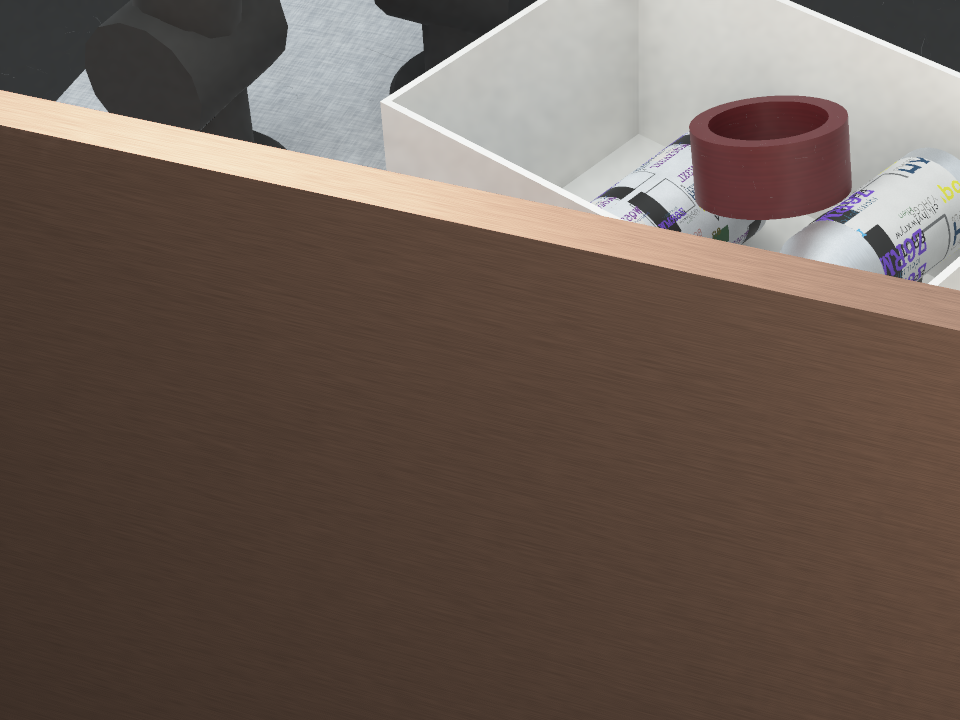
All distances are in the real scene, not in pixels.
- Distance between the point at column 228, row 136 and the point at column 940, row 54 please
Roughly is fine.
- I get 1.7 m.
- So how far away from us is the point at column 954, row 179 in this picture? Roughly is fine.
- That's 1.4 m.
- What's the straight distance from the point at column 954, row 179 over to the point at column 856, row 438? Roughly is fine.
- That's roughly 0.7 m.
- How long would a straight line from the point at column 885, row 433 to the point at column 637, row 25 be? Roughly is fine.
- About 0.9 m, straight-line.
